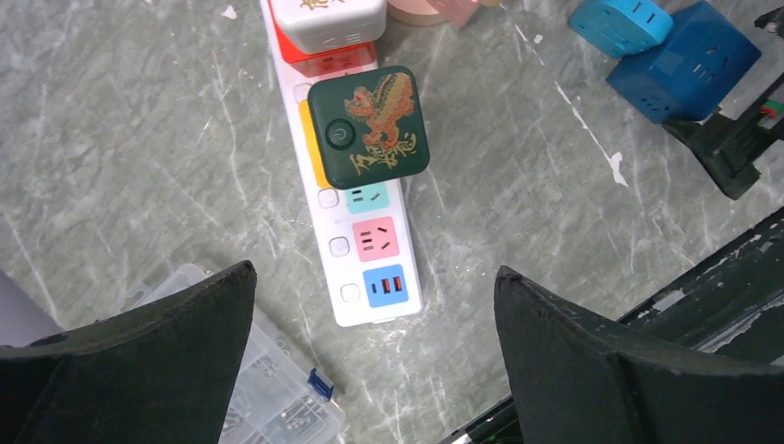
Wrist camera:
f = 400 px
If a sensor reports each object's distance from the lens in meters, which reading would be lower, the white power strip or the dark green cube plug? The dark green cube plug
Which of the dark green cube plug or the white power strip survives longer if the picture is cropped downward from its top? The white power strip
